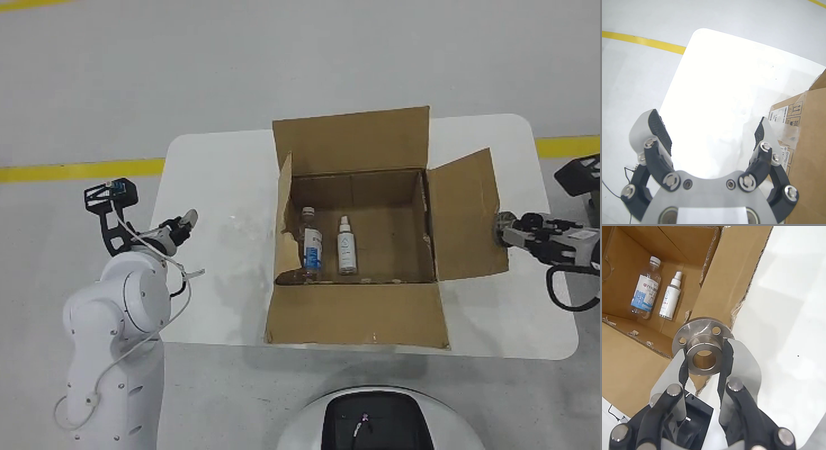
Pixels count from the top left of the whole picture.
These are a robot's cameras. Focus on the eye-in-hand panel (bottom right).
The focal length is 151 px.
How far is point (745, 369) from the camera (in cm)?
9.9
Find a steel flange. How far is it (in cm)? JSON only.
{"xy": [701, 344], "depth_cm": 12.4}
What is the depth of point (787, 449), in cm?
6.2
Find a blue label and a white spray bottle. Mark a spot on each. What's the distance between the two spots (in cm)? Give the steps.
Blue label: pixel (645, 289), depth ≈ 43.0 cm
White spray bottle: pixel (671, 296), depth ≈ 41.9 cm
Difference across the image ≈ 8.3 cm
Depth difference = 43.0 - 41.9 = 1.1 cm
Straight-line distance = √(difference across the image² + depth difference²) = √(8.3² + 1.1²) = 8.4 cm
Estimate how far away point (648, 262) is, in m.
0.430
